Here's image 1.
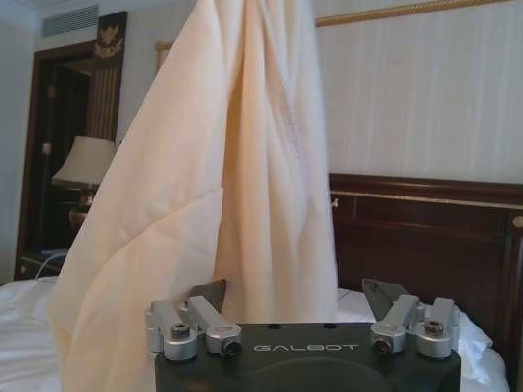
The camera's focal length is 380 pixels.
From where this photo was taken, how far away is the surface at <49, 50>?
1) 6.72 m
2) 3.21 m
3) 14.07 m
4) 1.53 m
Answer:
2)
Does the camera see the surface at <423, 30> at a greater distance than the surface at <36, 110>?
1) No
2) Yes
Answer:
1)
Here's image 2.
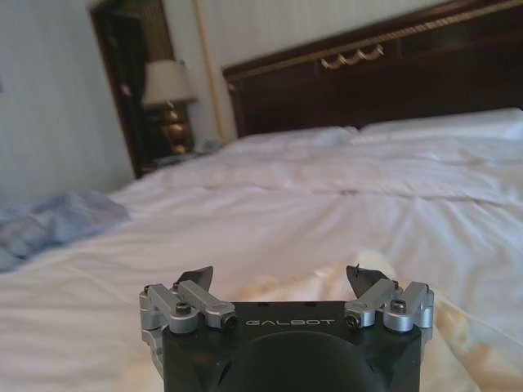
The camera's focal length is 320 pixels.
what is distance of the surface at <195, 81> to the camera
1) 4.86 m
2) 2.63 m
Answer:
2)
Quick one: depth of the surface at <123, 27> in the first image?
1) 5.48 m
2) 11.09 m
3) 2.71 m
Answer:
3)
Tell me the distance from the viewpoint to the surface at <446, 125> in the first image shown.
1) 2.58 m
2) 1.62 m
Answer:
2)
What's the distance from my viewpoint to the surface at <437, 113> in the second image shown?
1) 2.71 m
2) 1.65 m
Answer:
2)
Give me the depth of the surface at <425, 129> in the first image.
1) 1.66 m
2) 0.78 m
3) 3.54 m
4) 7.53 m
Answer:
1)
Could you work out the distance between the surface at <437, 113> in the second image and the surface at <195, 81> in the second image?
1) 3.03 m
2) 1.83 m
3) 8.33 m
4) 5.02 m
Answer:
2)
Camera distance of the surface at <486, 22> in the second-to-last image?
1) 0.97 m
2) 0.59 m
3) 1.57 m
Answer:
3)
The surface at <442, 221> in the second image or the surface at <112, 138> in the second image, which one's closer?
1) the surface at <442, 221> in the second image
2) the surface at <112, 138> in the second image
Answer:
1)
